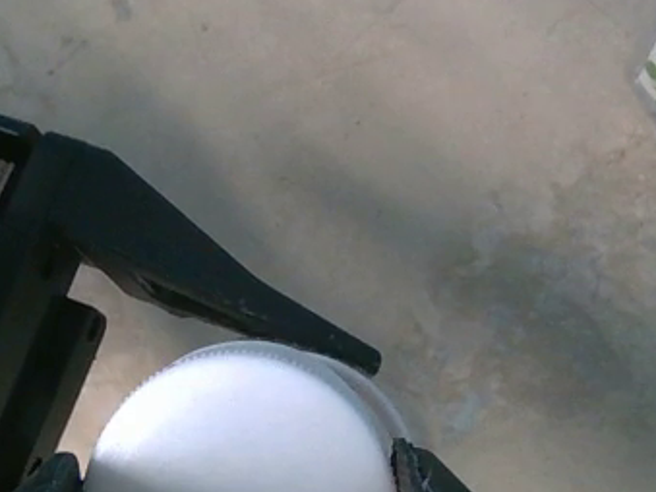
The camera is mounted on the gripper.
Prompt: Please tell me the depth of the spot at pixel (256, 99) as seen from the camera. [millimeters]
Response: Approx. 362 millimeters

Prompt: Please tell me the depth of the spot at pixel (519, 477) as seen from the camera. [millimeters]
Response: Approx. 298 millimeters

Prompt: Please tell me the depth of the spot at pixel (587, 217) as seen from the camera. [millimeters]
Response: Approx. 335 millimeters

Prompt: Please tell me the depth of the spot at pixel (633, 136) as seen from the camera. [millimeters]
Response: Approx. 348 millimeters

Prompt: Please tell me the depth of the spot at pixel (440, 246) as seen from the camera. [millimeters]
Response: Approx. 333 millimeters

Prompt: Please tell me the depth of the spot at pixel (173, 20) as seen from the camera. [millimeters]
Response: Approx. 381 millimeters

